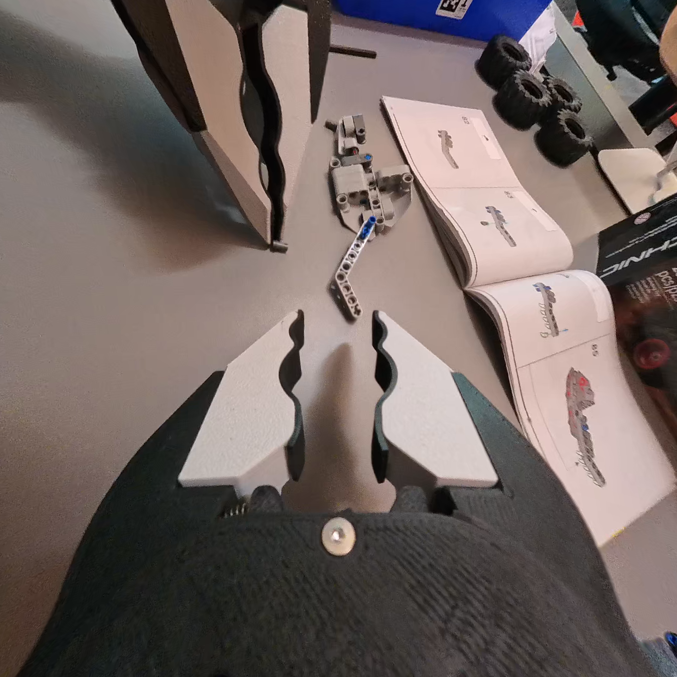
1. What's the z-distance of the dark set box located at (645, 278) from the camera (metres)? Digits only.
0.232
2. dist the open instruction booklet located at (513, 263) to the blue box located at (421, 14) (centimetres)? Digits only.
30.3
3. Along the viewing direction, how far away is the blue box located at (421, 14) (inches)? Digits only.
12.0
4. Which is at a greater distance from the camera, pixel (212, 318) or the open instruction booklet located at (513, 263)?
open instruction booklet located at (513, 263)
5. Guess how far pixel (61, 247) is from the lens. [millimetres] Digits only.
145
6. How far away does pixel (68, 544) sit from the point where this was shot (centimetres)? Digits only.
11.3
